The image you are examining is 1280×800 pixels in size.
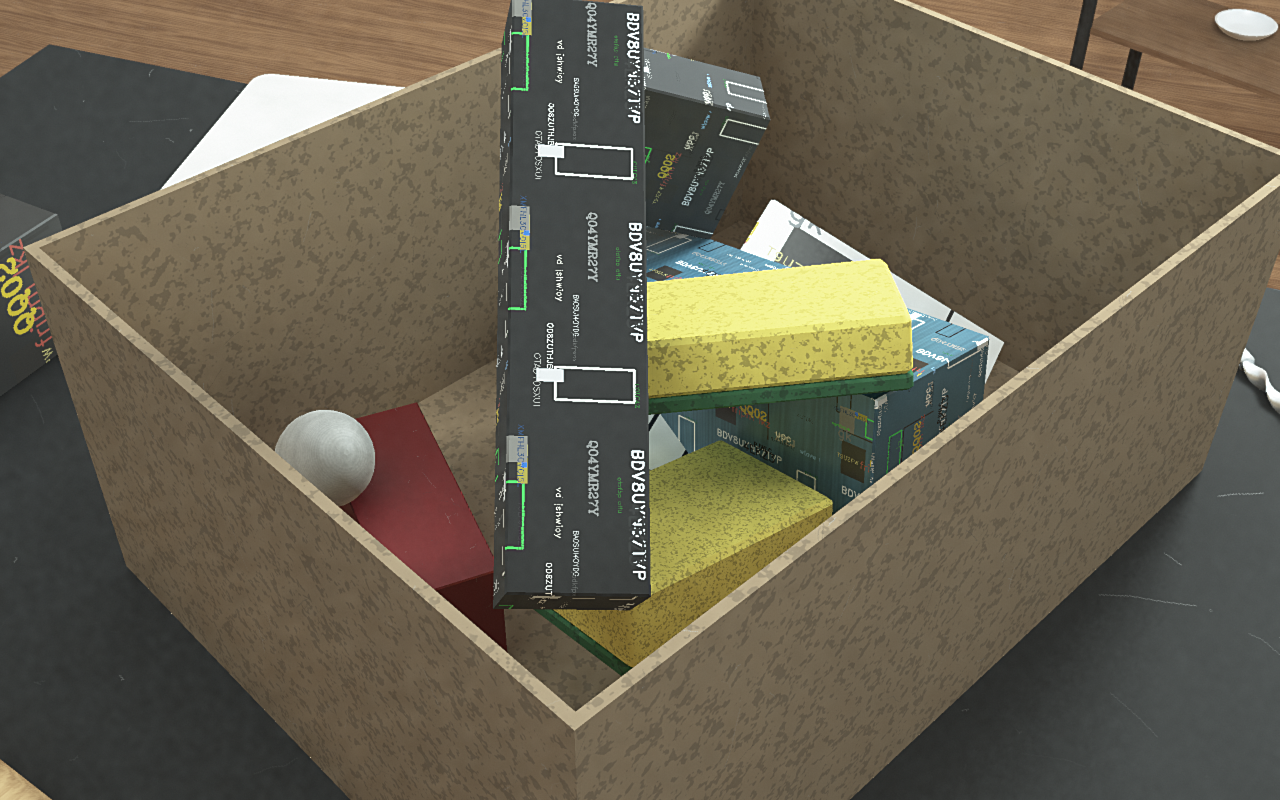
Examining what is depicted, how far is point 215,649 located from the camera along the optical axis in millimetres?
597

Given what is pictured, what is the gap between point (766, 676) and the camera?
442 millimetres

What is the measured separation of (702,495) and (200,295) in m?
0.225

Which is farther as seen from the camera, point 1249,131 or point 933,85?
point 1249,131

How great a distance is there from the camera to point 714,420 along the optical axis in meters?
0.586

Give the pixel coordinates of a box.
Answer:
(572, 311)

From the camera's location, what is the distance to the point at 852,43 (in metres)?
0.726

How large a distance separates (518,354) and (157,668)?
0.807 feet

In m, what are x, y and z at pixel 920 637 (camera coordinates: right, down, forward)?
(0.101, 0.086, 0.524)

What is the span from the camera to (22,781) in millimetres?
533

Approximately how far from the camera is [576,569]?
44.8cm

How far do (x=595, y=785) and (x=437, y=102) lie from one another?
34.8 centimetres

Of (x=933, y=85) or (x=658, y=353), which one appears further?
(x=933, y=85)

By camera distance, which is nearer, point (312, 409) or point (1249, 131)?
point (312, 409)

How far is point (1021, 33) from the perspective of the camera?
2.525 meters

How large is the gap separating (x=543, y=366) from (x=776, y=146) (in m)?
0.376

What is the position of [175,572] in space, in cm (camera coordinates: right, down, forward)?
(-18.8, 7.0, 58.7)

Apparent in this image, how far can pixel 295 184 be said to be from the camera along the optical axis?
0.604m
